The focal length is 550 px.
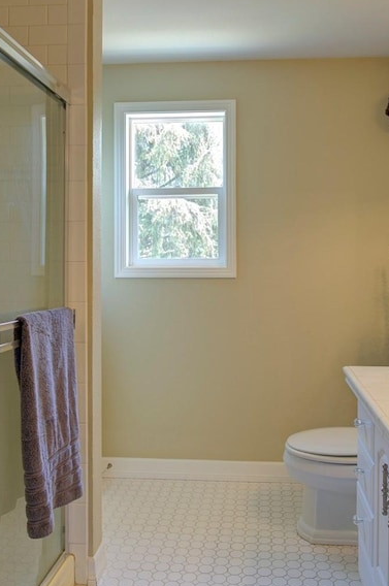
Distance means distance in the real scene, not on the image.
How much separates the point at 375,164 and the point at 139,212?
138cm

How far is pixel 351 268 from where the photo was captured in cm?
308

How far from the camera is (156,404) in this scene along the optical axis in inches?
128

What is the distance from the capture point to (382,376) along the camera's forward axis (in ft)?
6.54

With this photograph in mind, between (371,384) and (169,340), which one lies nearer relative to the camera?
(371,384)

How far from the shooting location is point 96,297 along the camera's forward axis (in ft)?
7.20

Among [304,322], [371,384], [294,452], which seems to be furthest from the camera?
[304,322]

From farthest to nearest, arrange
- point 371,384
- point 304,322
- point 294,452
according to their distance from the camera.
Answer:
point 304,322
point 294,452
point 371,384

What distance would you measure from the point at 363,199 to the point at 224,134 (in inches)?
34.5

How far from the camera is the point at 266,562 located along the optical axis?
2300mm

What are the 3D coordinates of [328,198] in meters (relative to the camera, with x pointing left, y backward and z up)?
(-0.76, -3.08, 0.54)

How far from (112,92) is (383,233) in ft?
5.78

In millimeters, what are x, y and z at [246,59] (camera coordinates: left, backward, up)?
(-293, -3073, 1323)

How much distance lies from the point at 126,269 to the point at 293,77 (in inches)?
57.1

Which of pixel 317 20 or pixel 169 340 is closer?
pixel 317 20

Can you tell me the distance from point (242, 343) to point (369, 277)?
0.81m

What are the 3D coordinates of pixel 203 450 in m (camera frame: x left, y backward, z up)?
(-0.06, -3.22, -0.91)

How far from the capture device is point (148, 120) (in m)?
3.23

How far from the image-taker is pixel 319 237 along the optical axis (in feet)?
10.2

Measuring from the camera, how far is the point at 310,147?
3082 millimetres

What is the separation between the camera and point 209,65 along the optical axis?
123 inches

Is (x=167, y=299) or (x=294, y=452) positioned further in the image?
(x=167, y=299)

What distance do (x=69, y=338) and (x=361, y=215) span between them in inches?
73.5
